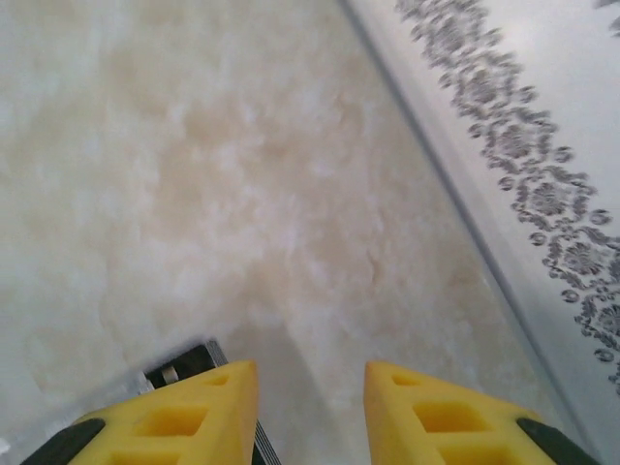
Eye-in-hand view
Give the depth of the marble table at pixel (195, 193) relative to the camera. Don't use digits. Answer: Twenty-eight centimetres.
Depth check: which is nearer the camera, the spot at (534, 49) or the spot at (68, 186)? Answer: The spot at (68, 186).
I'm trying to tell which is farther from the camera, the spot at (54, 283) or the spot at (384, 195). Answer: The spot at (384, 195).
